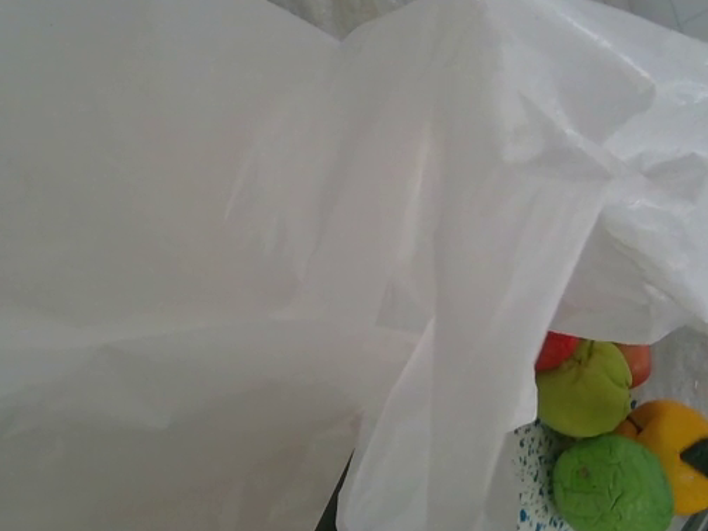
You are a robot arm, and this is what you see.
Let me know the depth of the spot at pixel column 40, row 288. Close to 0.207 metres.
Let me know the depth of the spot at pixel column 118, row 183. Close to 0.230 metres.
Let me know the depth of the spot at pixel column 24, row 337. Close to 0.201 metres.
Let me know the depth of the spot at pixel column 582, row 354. Close to 0.337 metres.
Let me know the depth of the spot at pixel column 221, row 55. Close to 0.272 metres.
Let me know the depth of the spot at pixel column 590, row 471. Close to 0.327 metres.
